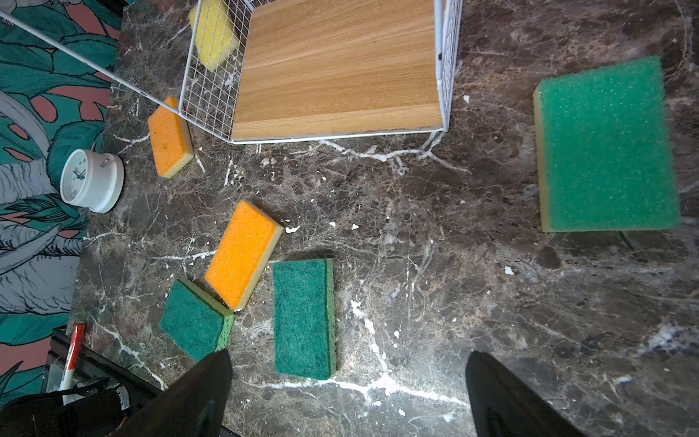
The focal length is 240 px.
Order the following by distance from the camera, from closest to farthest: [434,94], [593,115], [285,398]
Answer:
[593,115]
[434,94]
[285,398]

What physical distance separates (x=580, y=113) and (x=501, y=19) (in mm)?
121

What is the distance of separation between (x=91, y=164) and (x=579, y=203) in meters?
0.709

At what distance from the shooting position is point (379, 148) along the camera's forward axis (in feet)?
0.911

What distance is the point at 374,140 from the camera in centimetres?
28.1

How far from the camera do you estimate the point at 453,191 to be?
0.241 m

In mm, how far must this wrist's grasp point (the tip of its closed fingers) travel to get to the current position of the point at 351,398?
202

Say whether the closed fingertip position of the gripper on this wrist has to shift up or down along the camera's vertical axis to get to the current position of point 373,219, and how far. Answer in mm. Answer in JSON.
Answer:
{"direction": "up", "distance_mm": 56}

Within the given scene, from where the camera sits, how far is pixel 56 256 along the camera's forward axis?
1.783ft

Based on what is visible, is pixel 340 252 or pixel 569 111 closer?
pixel 569 111

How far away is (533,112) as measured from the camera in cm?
22.1

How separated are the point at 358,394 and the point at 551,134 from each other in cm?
28.4

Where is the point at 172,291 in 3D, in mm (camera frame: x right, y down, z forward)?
(-258, 93, 365)

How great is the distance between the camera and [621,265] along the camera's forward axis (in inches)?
7.32

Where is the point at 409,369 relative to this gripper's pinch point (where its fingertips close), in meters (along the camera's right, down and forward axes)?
(0.061, 0.081, 0.143)

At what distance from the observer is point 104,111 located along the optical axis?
0.602 meters

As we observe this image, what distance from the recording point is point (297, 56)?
32.6cm

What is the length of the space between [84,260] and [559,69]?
83.6 centimetres

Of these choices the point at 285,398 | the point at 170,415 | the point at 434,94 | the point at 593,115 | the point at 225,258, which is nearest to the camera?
the point at 170,415

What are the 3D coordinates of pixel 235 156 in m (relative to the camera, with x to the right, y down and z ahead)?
(-0.167, -0.097, 0.371)

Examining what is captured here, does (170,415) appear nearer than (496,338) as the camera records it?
Yes

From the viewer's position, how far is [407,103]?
25.6 cm

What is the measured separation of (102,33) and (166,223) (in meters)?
0.541

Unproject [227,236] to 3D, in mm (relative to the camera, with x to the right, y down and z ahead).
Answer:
(-159, 14, 329)

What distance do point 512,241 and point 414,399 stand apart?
16.4 cm

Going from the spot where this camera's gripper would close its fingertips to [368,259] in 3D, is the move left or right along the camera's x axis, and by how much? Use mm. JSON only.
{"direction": "right", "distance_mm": 24}
